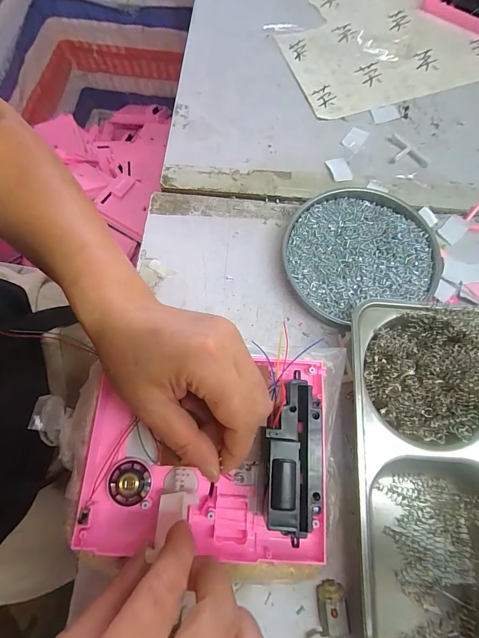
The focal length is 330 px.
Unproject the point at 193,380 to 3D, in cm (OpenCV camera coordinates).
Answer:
(-2.4, 3.3, 17.7)

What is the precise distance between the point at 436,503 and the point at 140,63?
1.261 metres

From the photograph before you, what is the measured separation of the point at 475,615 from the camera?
232 mm

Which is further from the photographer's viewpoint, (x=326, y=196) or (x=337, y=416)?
(x=326, y=196)

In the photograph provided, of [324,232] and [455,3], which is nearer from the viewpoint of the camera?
[324,232]

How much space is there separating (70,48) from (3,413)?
1169 millimetres

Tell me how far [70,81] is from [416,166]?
3.986 feet

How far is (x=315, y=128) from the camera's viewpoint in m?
0.365

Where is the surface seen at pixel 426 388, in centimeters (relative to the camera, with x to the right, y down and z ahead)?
(13.9, 5.1, 24.8)

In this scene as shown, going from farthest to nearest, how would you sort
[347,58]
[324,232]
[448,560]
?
[347,58] > [324,232] > [448,560]

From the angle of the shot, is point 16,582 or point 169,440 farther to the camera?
point 16,582

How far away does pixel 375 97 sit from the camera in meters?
0.378

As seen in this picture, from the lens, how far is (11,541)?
313mm

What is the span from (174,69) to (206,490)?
3.795 feet

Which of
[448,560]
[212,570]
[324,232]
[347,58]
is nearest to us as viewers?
[212,570]

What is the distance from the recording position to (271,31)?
0.411 metres

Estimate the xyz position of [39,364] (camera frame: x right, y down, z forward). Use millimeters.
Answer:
(-203, 47, 339)

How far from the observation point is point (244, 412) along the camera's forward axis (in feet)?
0.585

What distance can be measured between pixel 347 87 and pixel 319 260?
0.739 feet

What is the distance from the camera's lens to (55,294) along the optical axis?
38.7cm

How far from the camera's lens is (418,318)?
263 mm

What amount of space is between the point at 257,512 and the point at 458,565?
0.154 meters

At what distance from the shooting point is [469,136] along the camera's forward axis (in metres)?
0.360
